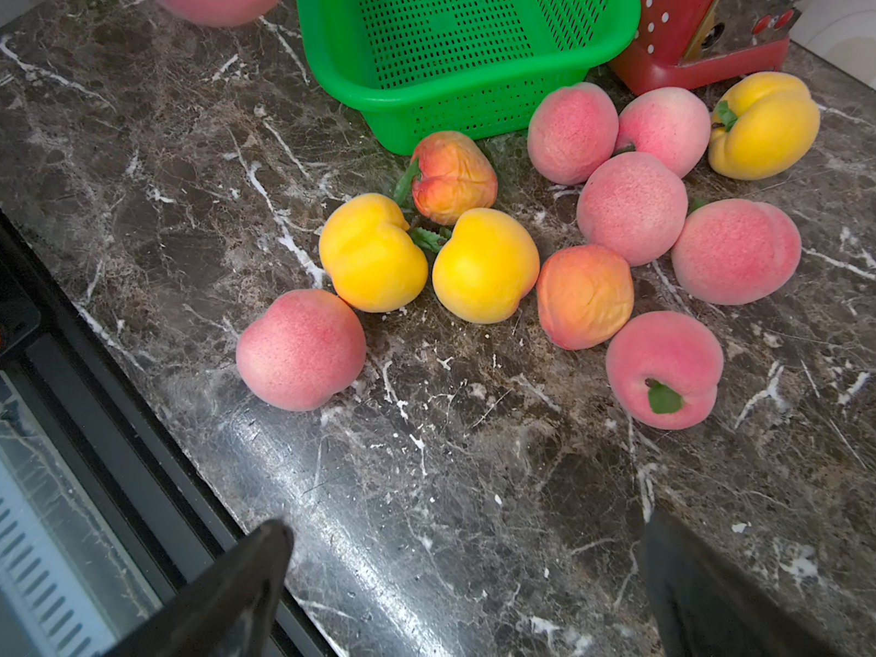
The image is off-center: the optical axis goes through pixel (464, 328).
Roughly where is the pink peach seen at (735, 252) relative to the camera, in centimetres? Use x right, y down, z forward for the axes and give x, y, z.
(19.2, -4.9, 26.4)
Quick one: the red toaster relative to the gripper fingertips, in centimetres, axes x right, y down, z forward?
(20.3, -28.1, 22.5)
